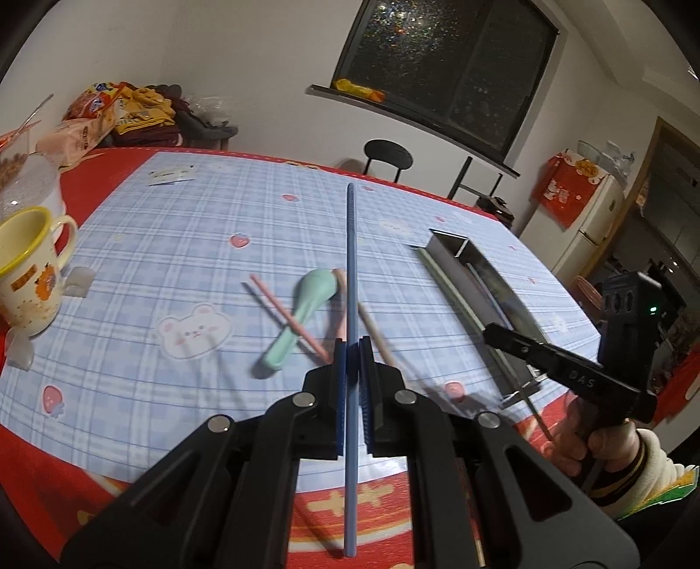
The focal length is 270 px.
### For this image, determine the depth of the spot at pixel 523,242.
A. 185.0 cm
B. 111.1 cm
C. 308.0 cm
A.

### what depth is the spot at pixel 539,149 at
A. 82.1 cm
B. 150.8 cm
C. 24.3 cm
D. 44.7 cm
B.

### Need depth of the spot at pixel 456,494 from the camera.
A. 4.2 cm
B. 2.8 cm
A.

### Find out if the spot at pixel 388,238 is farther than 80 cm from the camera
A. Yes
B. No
B.

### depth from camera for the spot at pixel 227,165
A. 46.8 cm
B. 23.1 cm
A.

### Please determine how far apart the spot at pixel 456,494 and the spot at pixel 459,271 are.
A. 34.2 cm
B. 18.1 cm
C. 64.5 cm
A.

